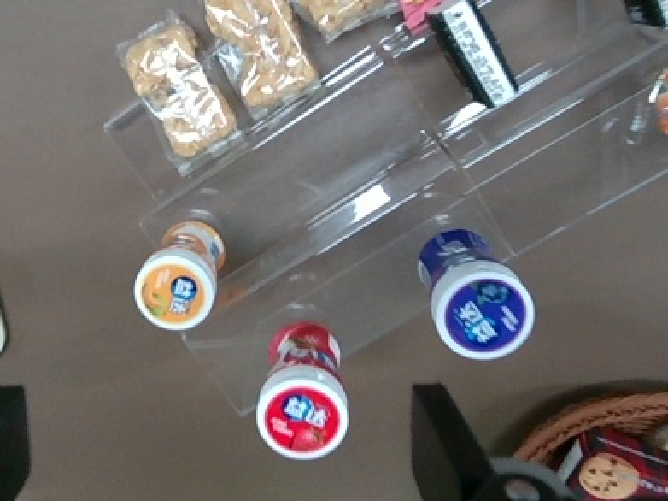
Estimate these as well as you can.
From the camera's view, is the claim 'the orange bottle seen at <178, 288> is not left of the red bottle seen at <301, 412>' mistaken?
Yes.
Reading the image from its top edge downward, does the blue bottle seen at <480, 306> come before the red bottle seen at <301, 412>?
Yes.
Ranked by vertical place in the image, with rank 1 nearest the top edge, which of the blue bottle seen at <480, 306> or the red bottle seen at <301, 412> has the higher-numbered rank?
The red bottle.
A sideways reach starts at the orange bottle seen at <178, 288> and ends at the red bottle seen at <301, 412>. Which image direction is that, right or left?
Right.
Hit the blue bottle seen at <480, 306> sideways toward the farthest side edge of the frame. Which way is that, left or right?
Left.
